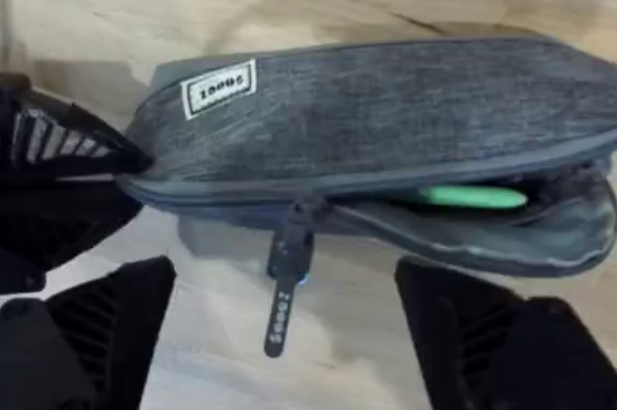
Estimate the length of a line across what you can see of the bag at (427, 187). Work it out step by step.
Real span ≈ 20.1 cm
Edges: (169, 211), (608, 171)
Span in the image = √((608 − 169)² + (211 − 171)²) = 441 px
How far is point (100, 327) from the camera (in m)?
0.142
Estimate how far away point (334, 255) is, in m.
0.296
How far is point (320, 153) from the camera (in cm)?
19.2
